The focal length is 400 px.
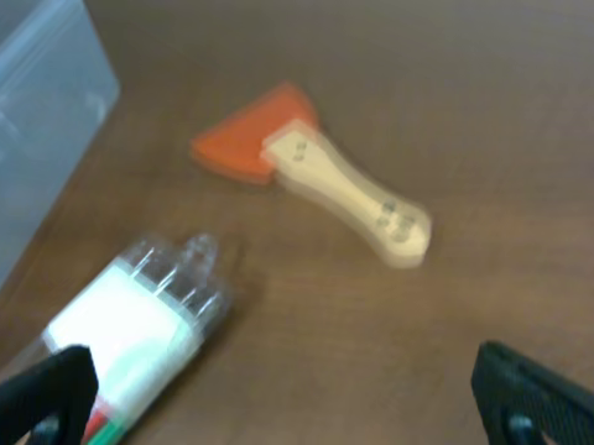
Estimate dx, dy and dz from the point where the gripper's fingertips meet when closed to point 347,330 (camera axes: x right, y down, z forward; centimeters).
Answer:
(2.9, 2.3, 11.6)

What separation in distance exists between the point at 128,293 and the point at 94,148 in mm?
166

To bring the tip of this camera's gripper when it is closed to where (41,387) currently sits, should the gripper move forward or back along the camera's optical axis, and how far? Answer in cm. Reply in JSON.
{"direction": "back", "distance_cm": 2.1}

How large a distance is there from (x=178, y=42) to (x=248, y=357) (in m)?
0.325

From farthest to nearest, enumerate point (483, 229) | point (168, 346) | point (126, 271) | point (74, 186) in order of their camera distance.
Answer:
1. point (74, 186)
2. point (483, 229)
3. point (126, 271)
4. point (168, 346)

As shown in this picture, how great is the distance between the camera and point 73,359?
0.085 metres

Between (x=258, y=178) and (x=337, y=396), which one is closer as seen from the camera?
(x=337, y=396)

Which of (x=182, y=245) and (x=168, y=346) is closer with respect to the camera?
(x=168, y=346)

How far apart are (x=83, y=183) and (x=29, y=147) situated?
0.045 metres

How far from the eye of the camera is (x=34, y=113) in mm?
258

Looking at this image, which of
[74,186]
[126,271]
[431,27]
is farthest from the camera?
[431,27]

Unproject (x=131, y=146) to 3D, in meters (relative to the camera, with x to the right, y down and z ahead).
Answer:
(-0.130, -0.060, 0.313)

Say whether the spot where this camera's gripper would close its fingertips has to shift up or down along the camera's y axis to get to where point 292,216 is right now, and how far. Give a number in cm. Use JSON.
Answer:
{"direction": "up", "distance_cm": 3.8}

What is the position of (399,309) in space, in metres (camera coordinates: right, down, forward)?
(0.054, 0.046, 0.215)

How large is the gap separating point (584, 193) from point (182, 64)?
0.335m

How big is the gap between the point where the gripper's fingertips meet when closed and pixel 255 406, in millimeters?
115

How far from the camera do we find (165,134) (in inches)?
12.49

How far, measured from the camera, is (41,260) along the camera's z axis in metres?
0.258

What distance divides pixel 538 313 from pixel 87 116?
338 mm

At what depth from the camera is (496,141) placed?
0.277 m

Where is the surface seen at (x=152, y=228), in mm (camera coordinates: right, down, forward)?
(-95, 4, 263)

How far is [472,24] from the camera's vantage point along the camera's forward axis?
36.1 centimetres

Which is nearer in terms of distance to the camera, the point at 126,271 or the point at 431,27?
the point at 126,271

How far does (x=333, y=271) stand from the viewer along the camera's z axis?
23.2 cm

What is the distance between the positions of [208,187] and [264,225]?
0.054m

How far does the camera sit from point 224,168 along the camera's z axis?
0.946 ft

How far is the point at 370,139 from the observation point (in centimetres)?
29.0
